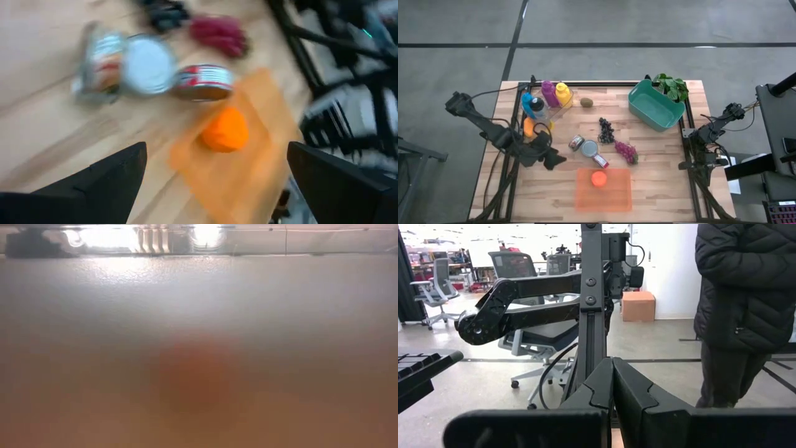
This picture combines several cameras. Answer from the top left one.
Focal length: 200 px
Okay so which is closer to the fingers, the orange round fruit at column 225, row 130 or the translucent orange board at column 249, row 180? -> The orange round fruit
